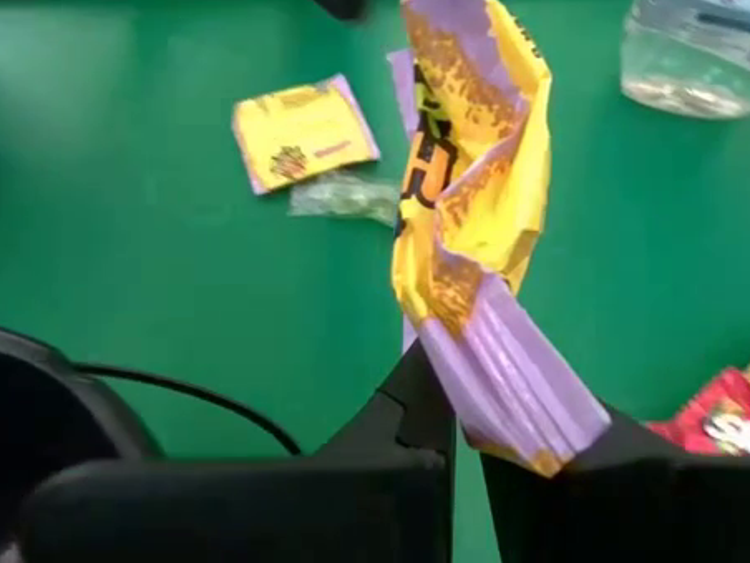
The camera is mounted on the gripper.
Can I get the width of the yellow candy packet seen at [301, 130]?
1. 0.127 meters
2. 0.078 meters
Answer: 2
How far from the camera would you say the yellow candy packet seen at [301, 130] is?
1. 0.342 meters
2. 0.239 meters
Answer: 1
